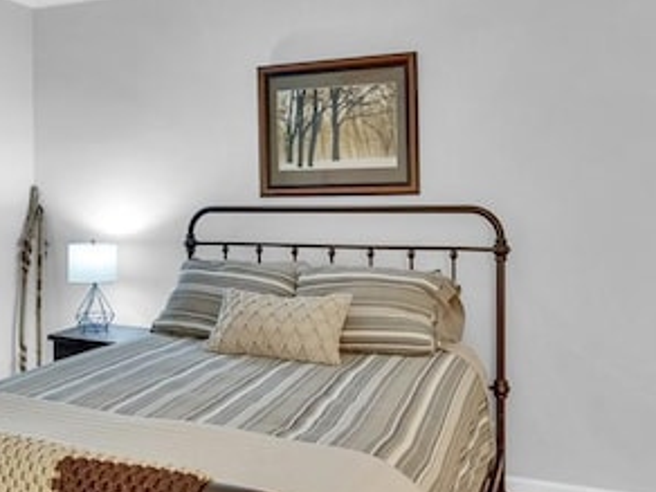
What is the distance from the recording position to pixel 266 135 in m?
3.65

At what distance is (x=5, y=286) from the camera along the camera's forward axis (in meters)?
4.07

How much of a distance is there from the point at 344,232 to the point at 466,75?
0.94 meters

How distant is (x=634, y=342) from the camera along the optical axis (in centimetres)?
315

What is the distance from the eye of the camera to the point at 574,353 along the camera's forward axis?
3.24 metres

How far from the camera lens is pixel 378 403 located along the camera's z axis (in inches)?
89.7

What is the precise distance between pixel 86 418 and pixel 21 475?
81 centimetres

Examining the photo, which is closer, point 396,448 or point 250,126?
point 396,448

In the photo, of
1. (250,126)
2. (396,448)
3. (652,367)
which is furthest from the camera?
(250,126)

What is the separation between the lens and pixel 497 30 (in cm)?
323

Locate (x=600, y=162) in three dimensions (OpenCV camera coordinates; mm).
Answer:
(1155, -362, 3135)

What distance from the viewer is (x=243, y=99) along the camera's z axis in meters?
3.70

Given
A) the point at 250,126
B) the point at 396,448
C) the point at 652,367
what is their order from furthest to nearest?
the point at 250,126 → the point at 652,367 → the point at 396,448

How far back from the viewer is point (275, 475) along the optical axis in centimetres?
160

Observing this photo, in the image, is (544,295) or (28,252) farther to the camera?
(28,252)

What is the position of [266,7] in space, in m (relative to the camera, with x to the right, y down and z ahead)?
(-0.32, -1.23, 3.61)

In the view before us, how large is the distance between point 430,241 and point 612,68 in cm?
108

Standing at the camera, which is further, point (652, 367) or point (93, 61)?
point (93, 61)

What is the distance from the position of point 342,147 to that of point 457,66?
663 millimetres

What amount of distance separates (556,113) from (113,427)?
228cm

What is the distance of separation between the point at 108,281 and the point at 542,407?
231 centimetres

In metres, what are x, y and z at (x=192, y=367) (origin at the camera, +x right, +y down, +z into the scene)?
(-0.51, 0.45, 2.69)

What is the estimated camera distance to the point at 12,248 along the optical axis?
4105 mm
